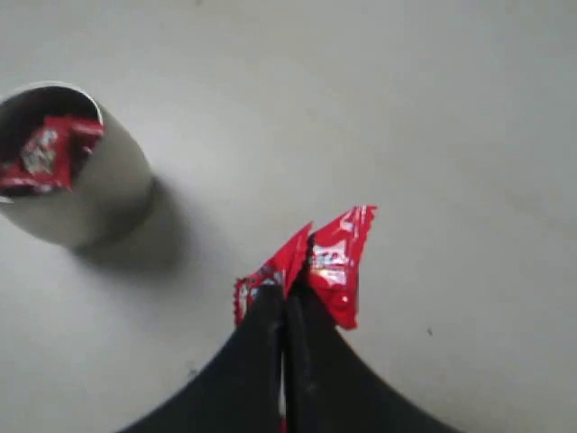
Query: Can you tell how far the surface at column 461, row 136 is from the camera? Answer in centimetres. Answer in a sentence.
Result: I'd say 27.5 centimeters.
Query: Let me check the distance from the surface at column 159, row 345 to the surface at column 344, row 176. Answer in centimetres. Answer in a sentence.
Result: It comes to 14.1 centimeters.
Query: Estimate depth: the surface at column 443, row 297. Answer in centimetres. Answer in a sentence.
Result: It's 23.5 centimeters away.
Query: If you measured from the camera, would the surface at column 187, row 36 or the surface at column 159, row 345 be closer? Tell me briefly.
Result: The surface at column 159, row 345.
